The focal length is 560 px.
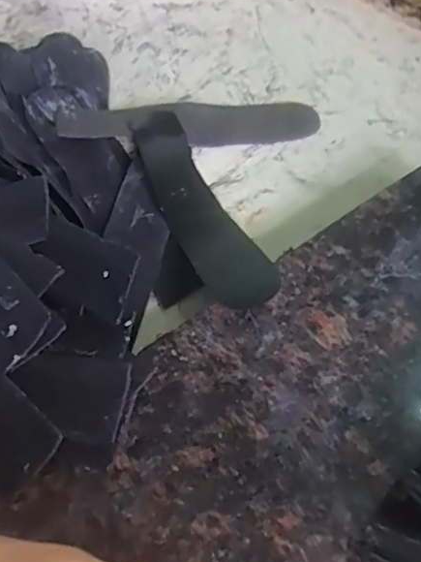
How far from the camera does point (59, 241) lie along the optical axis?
0.924 ft

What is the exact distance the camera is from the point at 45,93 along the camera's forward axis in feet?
1.261

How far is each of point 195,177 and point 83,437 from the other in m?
0.180

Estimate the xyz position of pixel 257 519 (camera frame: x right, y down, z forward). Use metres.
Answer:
(0.019, 0.096, 0.227)

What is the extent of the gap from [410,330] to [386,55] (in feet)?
0.807

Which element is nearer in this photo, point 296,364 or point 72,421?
point 72,421

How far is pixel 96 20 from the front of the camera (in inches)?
17.86

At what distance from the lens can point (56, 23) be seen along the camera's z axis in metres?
0.465

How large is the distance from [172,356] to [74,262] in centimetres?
6.7

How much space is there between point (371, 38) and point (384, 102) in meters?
0.077

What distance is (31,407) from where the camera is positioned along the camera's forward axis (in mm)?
245

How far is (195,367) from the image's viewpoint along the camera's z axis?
263mm

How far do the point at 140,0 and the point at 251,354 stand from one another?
0.341 meters

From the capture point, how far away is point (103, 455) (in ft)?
0.761

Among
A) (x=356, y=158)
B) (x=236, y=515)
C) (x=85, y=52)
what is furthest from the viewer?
(x=85, y=52)

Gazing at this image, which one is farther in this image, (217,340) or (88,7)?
(88,7)

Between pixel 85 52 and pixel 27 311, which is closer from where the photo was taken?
pixel 27 311

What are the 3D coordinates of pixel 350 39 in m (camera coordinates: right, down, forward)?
(0.108, -0.187, 0.434)

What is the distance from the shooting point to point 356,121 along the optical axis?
1.253 ft

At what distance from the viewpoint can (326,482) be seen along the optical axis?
0.771 feet

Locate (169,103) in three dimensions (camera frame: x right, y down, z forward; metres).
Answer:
(-0.029, -0.125, 0.394)

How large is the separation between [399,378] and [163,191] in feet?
0.559

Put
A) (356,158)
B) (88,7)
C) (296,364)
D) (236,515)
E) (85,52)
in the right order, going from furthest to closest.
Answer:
(88,7) → (85,52) → (356,158) → (296,364) → (236,515)
